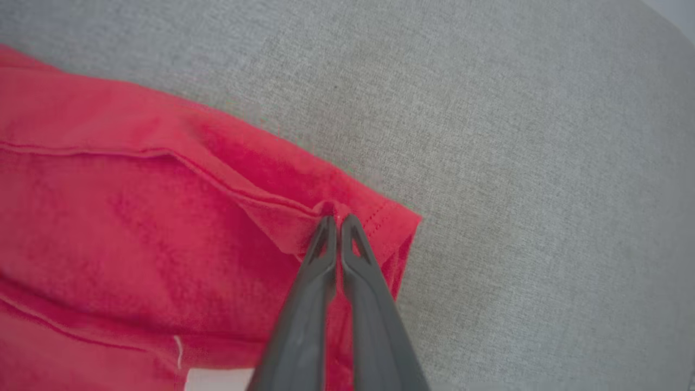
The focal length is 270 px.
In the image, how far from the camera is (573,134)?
6.64 inches

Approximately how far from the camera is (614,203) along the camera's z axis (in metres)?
0.171

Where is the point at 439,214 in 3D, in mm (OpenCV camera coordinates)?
(49, 0, 144)

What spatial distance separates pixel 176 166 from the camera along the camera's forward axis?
0.120 m

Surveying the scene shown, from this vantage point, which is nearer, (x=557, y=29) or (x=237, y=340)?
(x=237, y=340)

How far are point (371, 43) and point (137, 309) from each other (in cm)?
17.5

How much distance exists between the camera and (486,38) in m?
0.163

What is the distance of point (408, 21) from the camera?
15.2 centimetres

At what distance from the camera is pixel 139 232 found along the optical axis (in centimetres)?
11.6

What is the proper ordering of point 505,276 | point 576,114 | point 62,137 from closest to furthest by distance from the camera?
point 62,137, point 505,276, point 576,114

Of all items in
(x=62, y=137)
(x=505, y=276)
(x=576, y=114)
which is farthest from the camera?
(x=576, y=114)

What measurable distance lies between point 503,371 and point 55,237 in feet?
0.763

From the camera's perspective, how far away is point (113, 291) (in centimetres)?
11.2

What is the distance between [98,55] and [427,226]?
181mm

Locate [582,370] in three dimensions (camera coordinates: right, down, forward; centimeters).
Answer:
(14.6, 9.7, 15.8)

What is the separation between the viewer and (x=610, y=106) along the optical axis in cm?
18.1

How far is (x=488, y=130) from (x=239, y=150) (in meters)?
0.138

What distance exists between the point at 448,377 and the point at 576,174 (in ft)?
0.488

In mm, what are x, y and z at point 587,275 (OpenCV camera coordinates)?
(150, 38, 162)

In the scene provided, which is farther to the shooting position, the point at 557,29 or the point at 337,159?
the point at 557,29

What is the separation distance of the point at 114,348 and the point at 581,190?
0.263 m

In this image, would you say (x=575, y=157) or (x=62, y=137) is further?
(x=575, y=157)

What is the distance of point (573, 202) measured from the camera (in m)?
0.163
